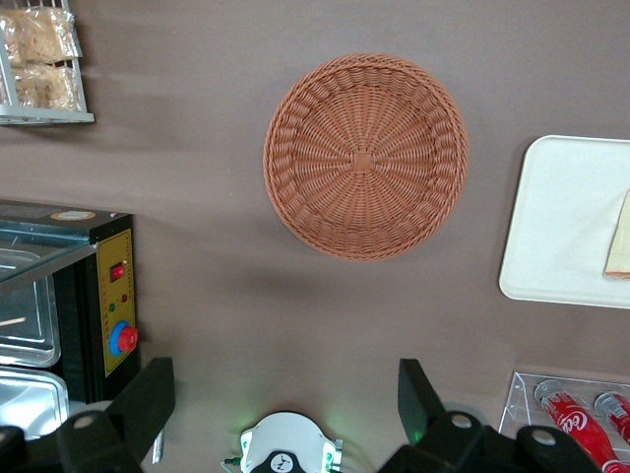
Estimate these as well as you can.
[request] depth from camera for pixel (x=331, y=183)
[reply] 0.607 meters.
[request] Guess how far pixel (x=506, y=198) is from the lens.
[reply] 0.605 meters.
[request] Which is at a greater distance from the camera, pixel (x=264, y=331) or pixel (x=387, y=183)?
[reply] Pixel (x=264, y=331).
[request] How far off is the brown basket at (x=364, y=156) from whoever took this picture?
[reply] 0.591 meters.
